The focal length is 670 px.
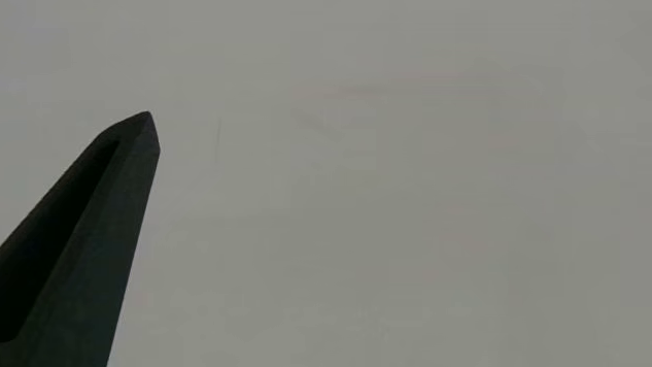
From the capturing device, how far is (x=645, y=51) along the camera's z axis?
331mm

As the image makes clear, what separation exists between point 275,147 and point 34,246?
0.217 m

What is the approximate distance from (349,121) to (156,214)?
97 mm

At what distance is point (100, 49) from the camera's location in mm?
382

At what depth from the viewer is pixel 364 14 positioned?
38.4cm

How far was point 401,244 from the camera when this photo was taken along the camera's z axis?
0.255 metres

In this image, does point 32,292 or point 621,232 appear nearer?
point 32,292

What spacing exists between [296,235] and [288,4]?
0.187 metres

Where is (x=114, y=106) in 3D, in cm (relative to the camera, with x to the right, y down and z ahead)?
(-10.6, -3.9, 34.1)

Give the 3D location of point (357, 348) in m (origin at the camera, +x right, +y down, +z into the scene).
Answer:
(0.011, 0.055, 0.225)

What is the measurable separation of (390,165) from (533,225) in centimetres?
6.6

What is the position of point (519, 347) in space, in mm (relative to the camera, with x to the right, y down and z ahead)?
(64, 54, 218)

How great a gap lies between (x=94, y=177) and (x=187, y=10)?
1.066 ft

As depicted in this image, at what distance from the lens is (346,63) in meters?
0.348

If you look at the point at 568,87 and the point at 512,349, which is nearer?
the point at 512,349

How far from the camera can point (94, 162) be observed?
103 mm

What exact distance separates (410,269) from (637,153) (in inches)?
4.56

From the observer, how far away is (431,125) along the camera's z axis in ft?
1.001

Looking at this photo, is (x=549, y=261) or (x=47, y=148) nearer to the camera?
(x=549, y=261)

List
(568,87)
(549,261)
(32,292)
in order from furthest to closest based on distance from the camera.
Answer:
1. (568,87)
2. (549,261)
3. (32,292)

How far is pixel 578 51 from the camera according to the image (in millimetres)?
336

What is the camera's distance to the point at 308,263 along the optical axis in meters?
0.253

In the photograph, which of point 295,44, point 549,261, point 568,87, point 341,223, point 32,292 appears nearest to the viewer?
point 32,292
